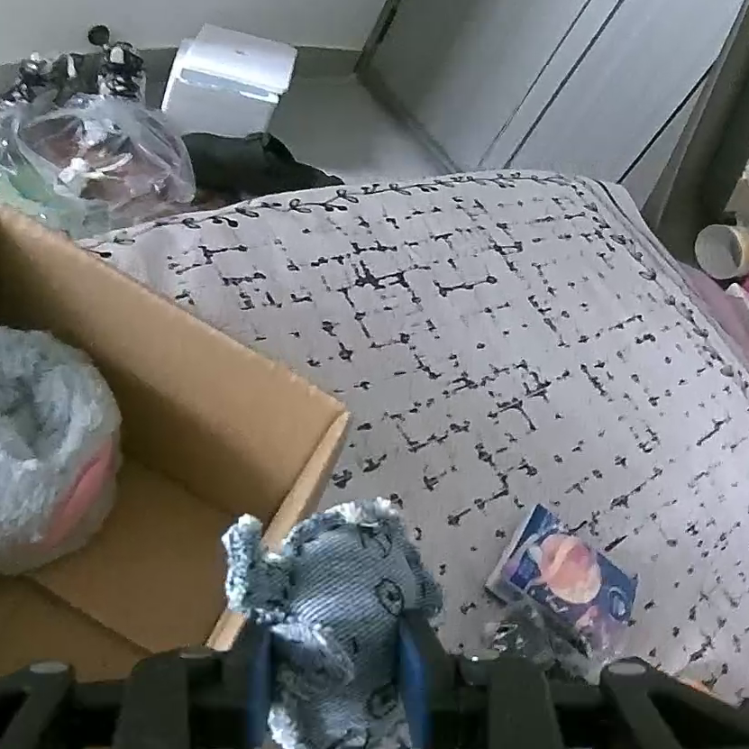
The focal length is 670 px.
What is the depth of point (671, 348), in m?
0.444
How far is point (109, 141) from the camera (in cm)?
89.3
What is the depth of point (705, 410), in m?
0.425
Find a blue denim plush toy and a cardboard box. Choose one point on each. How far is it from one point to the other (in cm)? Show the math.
Blue denim plush toy: at (345, 572), depth ≈ 13.7 cm
Cardboard box: at (224, 434), depth ≈ 23.8 cm
Offset in the image plane ≈ 5.4 cm
Depth offset = 23.8 − 13.7 = 10.1 cm
Total distance = √(offset in the image plane² + depth offset²) = √(5.4² + 10.1²) = 11.5 cm
